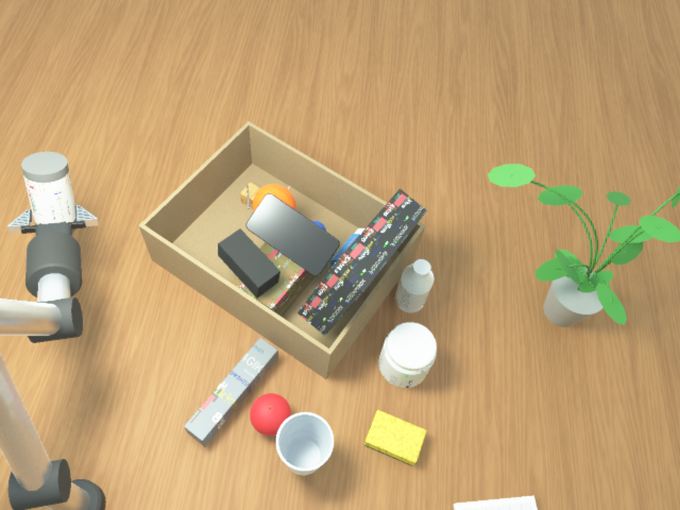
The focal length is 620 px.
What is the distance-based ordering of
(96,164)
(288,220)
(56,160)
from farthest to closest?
(96,164) > (288,220) > (56,160)

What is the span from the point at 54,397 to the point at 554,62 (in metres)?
1.32

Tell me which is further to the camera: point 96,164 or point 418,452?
point 96,164

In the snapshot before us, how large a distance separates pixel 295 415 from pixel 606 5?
138.5 cm

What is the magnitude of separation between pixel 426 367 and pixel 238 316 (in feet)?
1.12

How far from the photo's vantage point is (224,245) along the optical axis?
1044mm

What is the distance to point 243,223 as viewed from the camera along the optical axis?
3.990 feet

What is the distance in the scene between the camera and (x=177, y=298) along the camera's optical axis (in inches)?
44.45

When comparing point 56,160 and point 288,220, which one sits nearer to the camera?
point 56,160

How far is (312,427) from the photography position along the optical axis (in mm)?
971

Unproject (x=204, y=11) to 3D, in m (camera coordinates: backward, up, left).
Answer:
(-1.522, 0.599, 0.333)

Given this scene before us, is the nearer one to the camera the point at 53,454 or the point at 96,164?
the point at 53,454

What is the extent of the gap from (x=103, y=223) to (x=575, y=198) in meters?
0.86

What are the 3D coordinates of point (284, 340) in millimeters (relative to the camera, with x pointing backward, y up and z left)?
(-1050, -145, 95)

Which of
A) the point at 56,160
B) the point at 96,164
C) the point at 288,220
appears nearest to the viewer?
the point at 56,160

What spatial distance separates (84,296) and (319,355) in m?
0.45

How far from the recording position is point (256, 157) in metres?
1.26

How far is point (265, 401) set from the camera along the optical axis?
0.98 m

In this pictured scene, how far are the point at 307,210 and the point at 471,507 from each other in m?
0.62

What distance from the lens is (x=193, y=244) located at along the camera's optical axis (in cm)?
118.4

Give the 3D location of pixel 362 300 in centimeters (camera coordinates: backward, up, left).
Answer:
(-115.0, -8.4, -4.2)

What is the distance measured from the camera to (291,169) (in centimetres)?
121.8

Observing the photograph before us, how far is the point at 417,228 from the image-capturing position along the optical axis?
1.11 metres
